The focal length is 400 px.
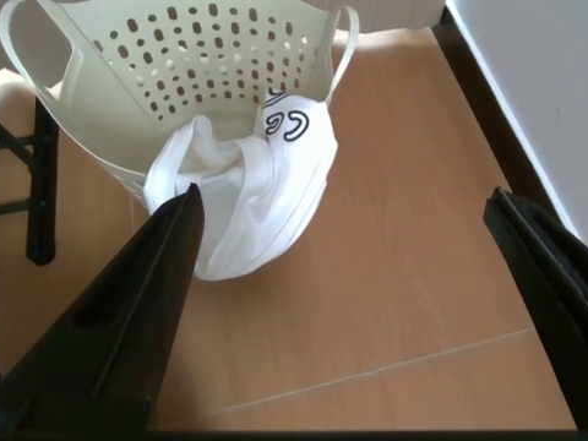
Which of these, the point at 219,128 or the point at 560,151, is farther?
the point at 219,128

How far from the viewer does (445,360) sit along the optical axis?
0.705m

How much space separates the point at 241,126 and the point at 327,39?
13.39 inches

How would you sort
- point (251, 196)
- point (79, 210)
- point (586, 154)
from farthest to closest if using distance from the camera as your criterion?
point (79, 210)
point (586, 154)
point (251, 196)

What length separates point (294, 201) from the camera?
0.522 metres

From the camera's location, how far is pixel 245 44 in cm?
74.8

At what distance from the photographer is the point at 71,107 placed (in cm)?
59.1

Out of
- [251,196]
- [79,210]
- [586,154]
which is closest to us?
[251,196]

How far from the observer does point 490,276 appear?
77.4 centimetres

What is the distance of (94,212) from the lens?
845mm

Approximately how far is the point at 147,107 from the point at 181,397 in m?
0.540

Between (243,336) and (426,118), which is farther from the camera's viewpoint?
(426,118)

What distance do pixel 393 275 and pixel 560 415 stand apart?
37.3 centimetres

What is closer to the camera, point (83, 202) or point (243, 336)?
point (243, 336)

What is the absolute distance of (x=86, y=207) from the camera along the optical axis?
2.785 feet

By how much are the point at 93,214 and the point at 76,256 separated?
9.2 centimetres

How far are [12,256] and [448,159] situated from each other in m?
0.934

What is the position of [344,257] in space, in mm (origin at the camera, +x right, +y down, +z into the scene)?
(103, 74, 794)

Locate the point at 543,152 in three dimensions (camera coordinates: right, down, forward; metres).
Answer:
(0.511, -0.139, 0.782)

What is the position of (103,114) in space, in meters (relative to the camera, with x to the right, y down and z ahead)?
(-0.316, -0.177, 0.682)

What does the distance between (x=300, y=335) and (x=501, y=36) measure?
0.760 metres

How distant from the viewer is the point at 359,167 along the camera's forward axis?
0.887m

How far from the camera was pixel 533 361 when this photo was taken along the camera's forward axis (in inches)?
27.69
